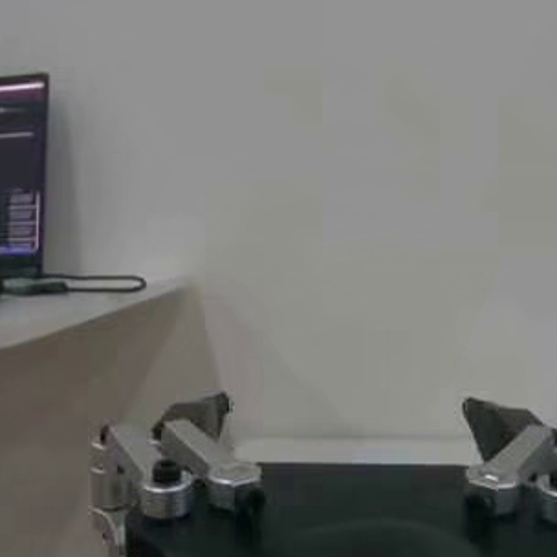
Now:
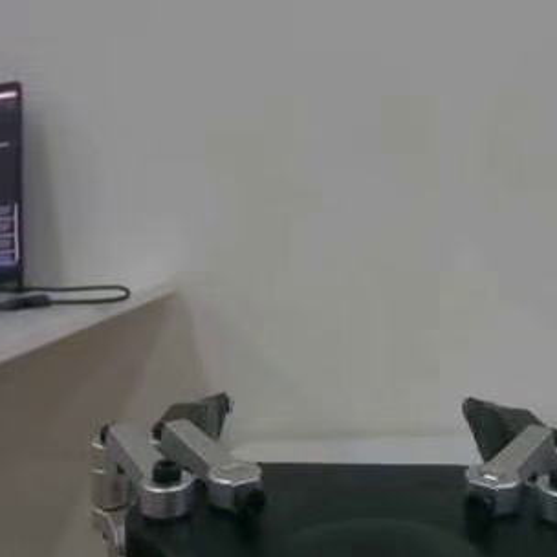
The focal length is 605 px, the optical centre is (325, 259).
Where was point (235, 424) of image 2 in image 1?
[238, 423]
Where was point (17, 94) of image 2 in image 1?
[44, 85]
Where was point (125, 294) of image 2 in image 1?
[141, 284]
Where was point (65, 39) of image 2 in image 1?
[92, 32]
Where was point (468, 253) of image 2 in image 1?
[482, 259]
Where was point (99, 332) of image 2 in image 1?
[114, 322]
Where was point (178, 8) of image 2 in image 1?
[204, 5]
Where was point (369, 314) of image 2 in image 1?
[380, 315]
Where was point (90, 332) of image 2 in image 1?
[105, 321]
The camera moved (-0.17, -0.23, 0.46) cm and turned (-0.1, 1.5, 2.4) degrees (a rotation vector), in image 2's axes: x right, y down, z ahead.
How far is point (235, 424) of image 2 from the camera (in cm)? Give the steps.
In image 1: (238, 423)
Lens distortion: small
Without the rotation = (238, 423) rotated by (0.1, -1.5, -2.4) degrees = (229, 426)
Disparity in x = 229 - 235 = -6 px, too small to triangulate
Estimated depth ~ 74.1 cm
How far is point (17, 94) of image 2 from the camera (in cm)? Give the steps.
In image 1: (44, 85)
Lens distortion: small
Without the rotation = (44, 85) rotated by (0.1, -1.5, -2.4) degrees = (17, 94)
Disparity in x = 17 - 17 = 0 px, too small to triangulate
Estimated depth ~ 73.2 cm
